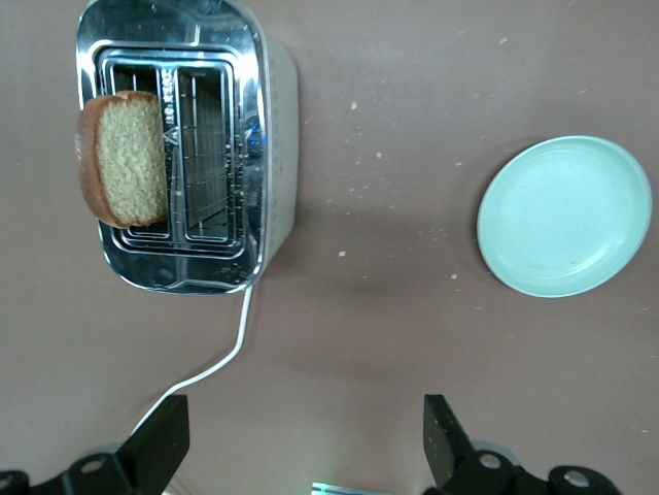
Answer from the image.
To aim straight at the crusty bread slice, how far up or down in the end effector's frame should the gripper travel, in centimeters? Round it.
Up 13 cm
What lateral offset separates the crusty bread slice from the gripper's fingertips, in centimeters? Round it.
Left 15 cm
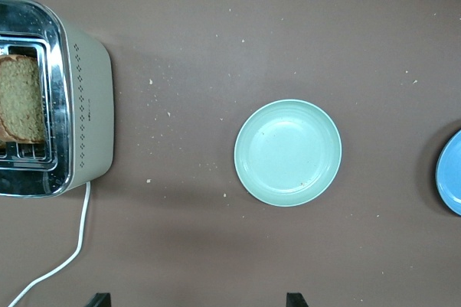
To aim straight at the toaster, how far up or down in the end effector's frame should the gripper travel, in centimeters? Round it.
Up 9 cm
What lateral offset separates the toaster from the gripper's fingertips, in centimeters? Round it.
Left 19 cm
